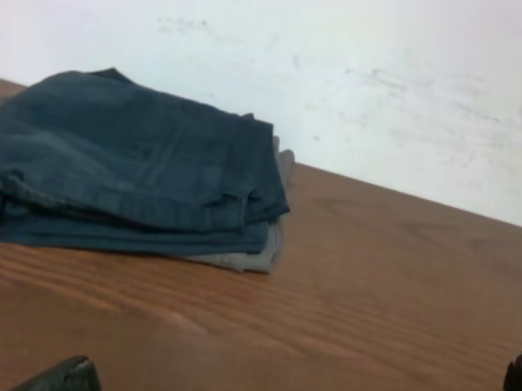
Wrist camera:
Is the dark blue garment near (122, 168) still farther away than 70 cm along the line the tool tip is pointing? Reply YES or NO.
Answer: NO
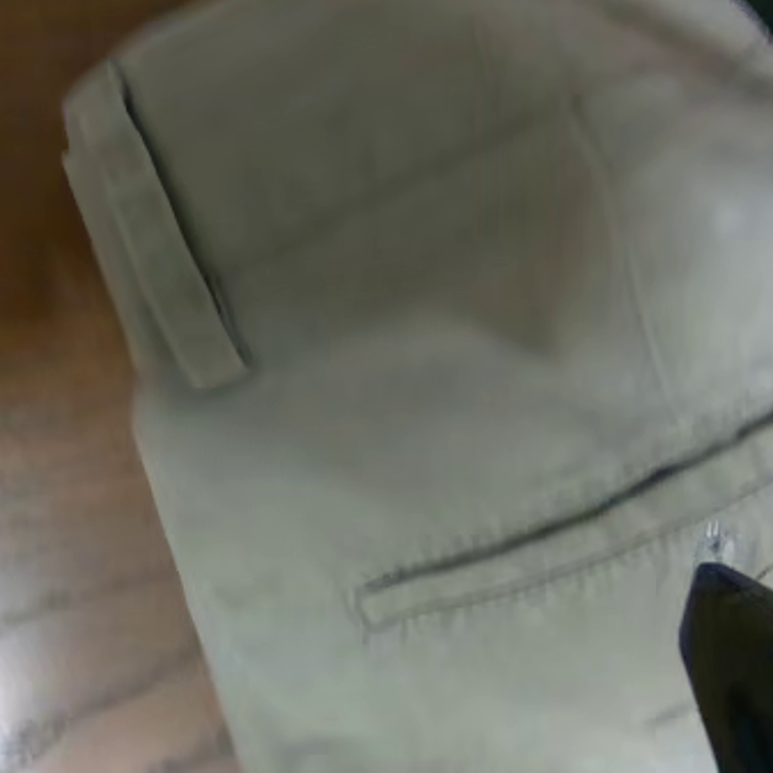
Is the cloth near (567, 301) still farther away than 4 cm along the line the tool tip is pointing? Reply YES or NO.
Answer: YES
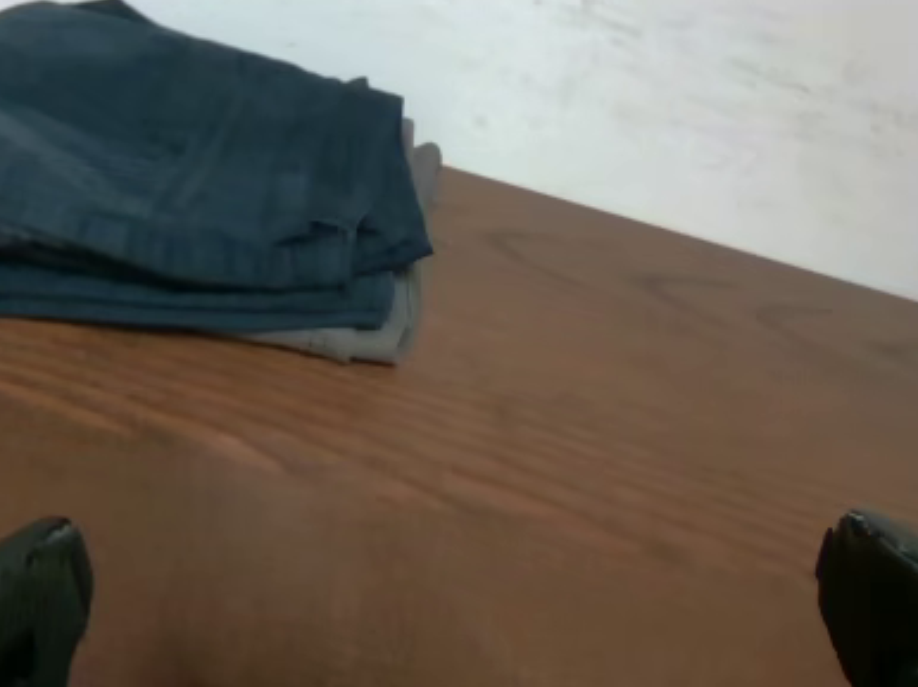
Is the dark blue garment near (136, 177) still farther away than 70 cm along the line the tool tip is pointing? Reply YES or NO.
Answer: NO
